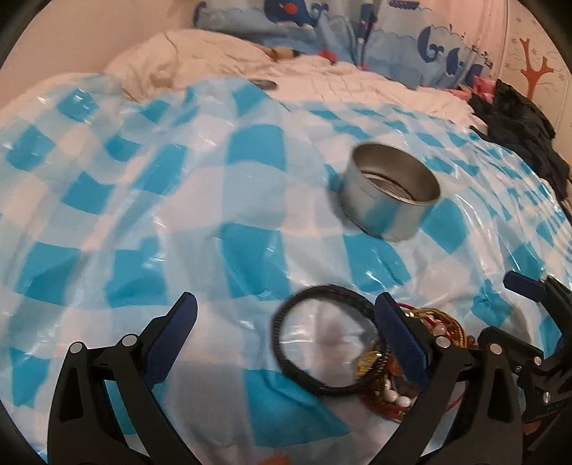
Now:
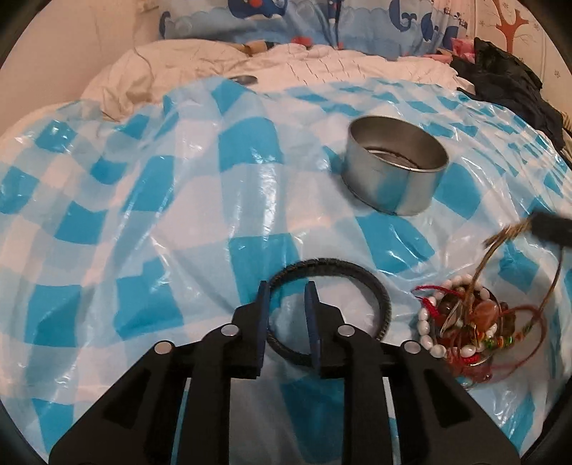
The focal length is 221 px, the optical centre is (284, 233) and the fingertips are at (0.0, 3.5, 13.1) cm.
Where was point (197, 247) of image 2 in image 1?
[192, 233]
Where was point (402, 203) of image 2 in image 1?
[388, 229]
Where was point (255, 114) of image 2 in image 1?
[269, 121]
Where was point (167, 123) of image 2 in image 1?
[187, 115]
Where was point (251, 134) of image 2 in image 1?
[261, 140]
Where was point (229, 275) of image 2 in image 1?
[216, 265]
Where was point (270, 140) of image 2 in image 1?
[278, 148]
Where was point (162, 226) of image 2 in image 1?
[164, 208]
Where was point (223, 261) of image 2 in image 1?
[213, 251]
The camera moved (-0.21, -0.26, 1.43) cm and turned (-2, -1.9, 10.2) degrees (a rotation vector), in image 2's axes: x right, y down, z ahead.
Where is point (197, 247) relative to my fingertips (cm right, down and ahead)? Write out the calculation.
Same point in image 1: (192, 233)
Lens distortion: small
With the camera's turn undone = (192, 233) rotated by (2, 1.9, -10.2) degrees = (201, 241)
Shift in y = 241 - 247 = -6 px, too small to triangulate
Depth ≈ 13.6 cm
Right of the camera ≈ -5.6 cm
Down from the camera ≈ 0.9 cm
Offset = (right, down, depth) - fingertips = (-5.6, 0.9, 13.6) - (0.0, 3.5, 13.1) = (-5.6, -2.6, 0.5) cm
Would the fingertips close on that exact spot? no
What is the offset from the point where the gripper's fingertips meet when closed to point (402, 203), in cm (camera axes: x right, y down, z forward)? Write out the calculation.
Same point in image 1: (388, 229)
Lens distortion: too large to triangulate
Depth ≈ 16.5 cm
Right of the camera ≈ 9.9 cm
Down from the camera ≈ -2.5 cm
Offset = (right, down, depth) - fingertips = (9.9, -2.5, 16.5) - (0.0, 3.5, 13.1) = (9.9, -6.0, 3.4) cm
Would the fingertips close on that exact spot? no
